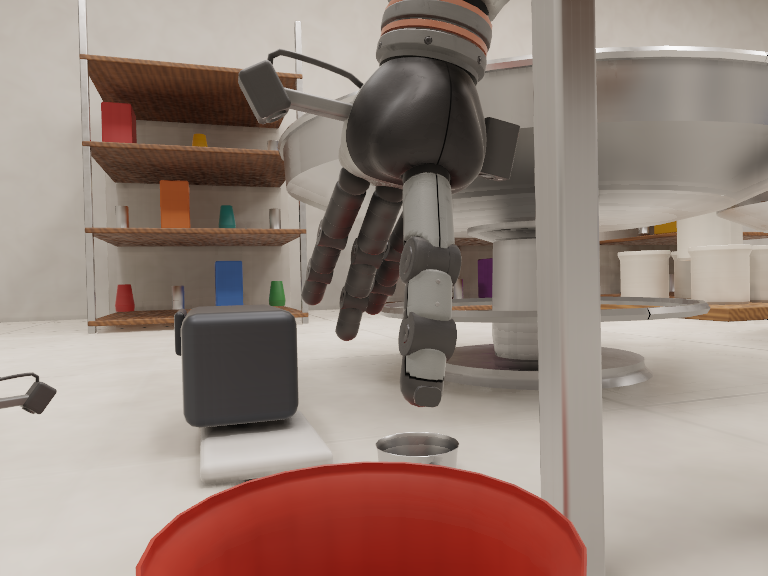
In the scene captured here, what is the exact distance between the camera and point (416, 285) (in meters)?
0.239

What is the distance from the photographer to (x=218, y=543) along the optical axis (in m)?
0.464

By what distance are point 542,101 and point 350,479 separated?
435mm

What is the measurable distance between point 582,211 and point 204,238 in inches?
169.75

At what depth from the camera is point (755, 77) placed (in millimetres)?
1139

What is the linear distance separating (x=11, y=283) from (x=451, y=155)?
635.1cm

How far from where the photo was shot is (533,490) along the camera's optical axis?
84.2 centimetres

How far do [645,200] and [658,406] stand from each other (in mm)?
522

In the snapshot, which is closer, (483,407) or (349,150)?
(349,150)

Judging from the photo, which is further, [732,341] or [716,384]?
[732,341]

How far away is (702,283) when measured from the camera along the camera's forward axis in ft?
13.475

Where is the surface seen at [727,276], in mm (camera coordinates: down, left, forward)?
(-83, -2476, 4000)

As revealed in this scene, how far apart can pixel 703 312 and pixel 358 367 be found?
1.147 m

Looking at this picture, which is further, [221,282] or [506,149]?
[221,282]

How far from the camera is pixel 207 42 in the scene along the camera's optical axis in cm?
598.8

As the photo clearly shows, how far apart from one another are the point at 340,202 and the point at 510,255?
5.235 ft

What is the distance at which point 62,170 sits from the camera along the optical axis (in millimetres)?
5568

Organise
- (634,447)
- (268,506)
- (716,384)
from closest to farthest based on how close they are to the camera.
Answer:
(268,506) → (634,447) → (716,384)

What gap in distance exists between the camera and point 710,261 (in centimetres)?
405.5

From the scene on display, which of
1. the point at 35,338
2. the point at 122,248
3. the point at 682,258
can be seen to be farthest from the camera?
the point at 122,248

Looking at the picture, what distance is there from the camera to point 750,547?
0.652 meters

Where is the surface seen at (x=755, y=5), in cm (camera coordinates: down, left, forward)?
(-428.7, -563.7, 842.1)

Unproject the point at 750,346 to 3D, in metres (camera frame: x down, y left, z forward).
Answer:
(0.254, -1.593, 2.412)
